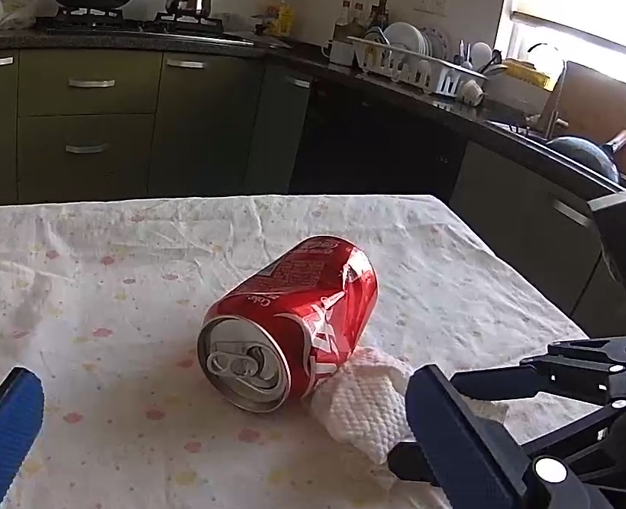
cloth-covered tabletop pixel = (x=74, y=281)
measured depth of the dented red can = 20.8 cm
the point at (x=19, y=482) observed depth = 14.7 cm
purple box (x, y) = no purple box in this image
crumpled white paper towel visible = true
